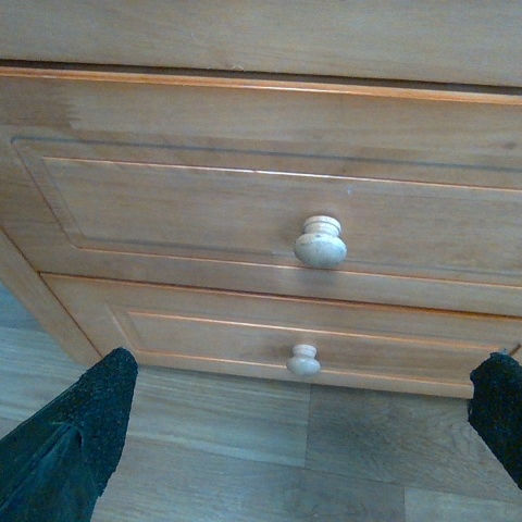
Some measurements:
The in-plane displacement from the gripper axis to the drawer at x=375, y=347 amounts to 3.0 inches right and 5.6 inches down.
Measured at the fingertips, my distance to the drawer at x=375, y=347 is 9.3 inches.
